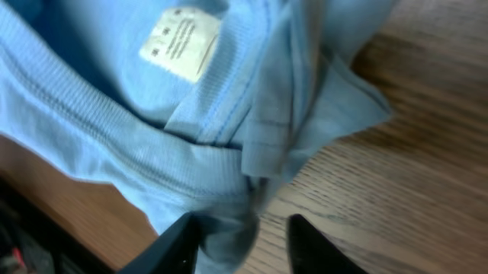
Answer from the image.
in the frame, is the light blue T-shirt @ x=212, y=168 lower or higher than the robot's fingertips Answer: Higher.
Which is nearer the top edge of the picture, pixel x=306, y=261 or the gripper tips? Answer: The gripper tips.
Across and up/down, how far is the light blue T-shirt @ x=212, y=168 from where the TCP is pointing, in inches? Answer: 0.4 inches left / 0.9 inches up.
